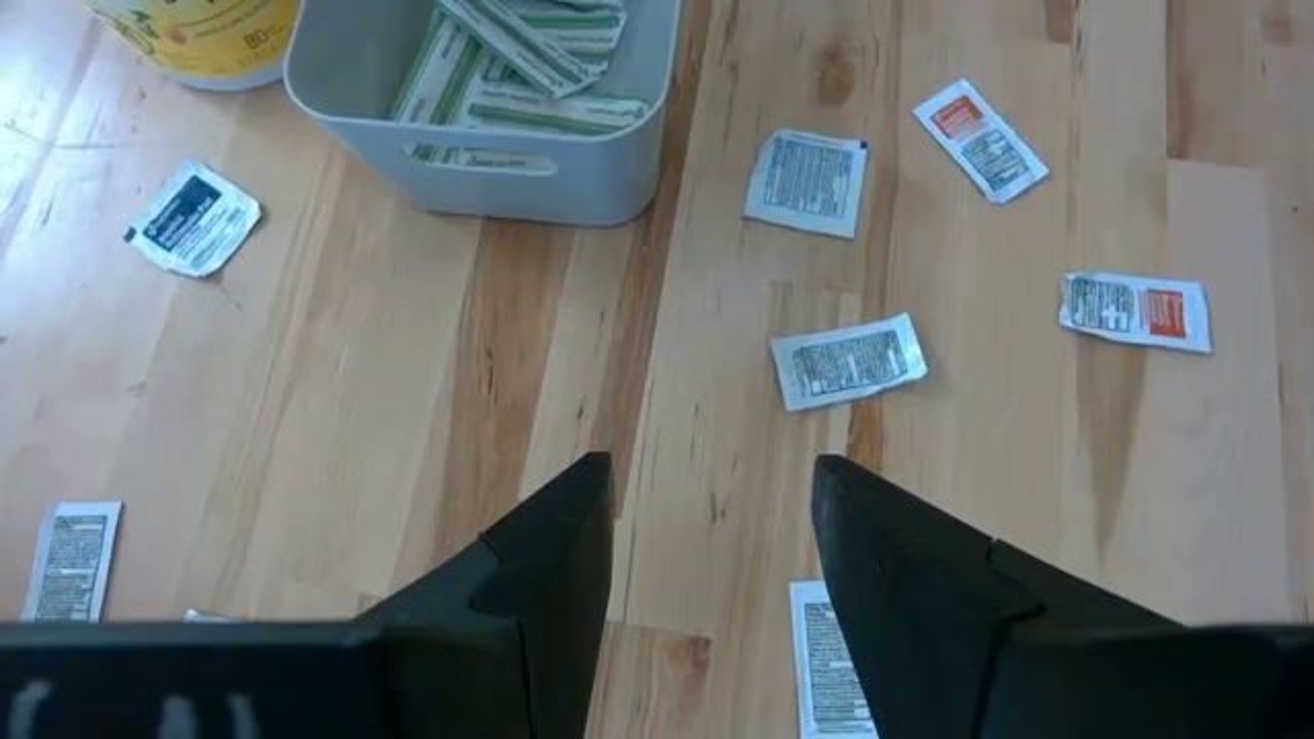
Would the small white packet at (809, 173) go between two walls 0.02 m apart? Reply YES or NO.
NO
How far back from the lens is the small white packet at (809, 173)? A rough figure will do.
0.31 m
